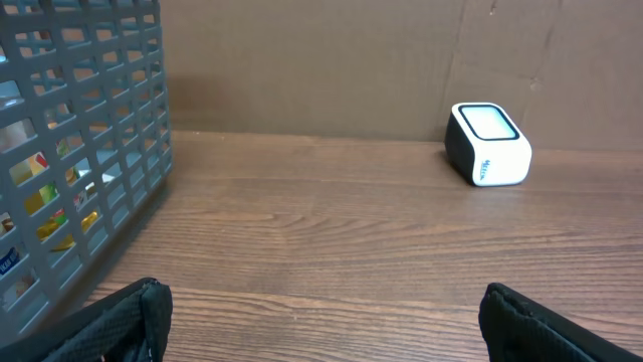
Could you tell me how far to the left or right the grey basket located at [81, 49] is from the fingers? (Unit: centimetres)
left: 17.5 cm
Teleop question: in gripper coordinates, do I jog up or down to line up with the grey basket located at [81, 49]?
up
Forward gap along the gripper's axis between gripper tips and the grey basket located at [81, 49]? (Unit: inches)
7.2 in
